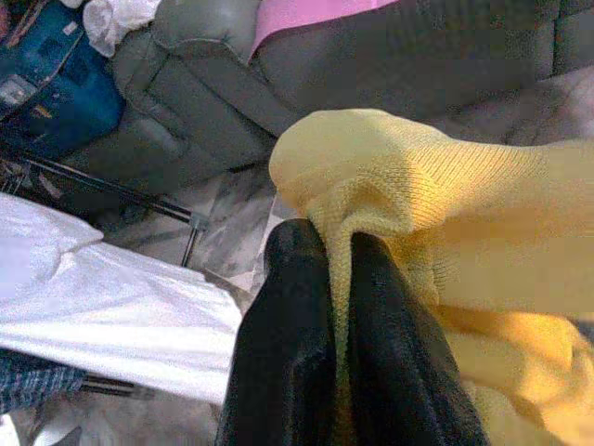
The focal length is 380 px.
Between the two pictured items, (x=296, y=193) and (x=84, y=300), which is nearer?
(x=296, y=193)

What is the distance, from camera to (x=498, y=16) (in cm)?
63.1

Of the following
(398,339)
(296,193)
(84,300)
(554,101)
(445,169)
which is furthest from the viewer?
(554,101)

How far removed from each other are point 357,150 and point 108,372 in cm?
64.3

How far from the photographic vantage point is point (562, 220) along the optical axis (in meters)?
0.092

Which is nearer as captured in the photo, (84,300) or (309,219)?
(309,219)

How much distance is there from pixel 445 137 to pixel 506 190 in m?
0.020

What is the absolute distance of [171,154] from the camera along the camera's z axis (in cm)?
114.5

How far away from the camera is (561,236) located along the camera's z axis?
95mm

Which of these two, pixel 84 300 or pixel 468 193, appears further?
pixel 84 300

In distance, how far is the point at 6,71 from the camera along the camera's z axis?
0.883 m

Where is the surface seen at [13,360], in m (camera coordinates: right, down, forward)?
(-0.413, 0.196, 0.540)

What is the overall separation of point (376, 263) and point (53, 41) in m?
1.128

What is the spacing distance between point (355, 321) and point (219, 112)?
1043mm

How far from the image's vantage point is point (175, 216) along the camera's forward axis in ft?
4.053

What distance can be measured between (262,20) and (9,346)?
2.386ft

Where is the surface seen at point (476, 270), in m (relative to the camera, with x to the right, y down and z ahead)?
(0.046, 0.012, 0.096)

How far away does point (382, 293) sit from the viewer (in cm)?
6.3

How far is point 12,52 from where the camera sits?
871 mm

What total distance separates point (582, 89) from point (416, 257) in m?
1.000

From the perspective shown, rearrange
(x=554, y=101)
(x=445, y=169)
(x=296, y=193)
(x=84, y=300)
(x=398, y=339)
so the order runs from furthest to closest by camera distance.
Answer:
(x=554, y=101) → (x=84, y=300) → (x=296, y=193) → (x=445, y=169) → (x=398, y=339)

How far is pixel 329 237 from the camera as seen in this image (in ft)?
0.248

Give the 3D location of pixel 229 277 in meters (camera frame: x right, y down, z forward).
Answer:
(-0.208, 0.158, 1.139)
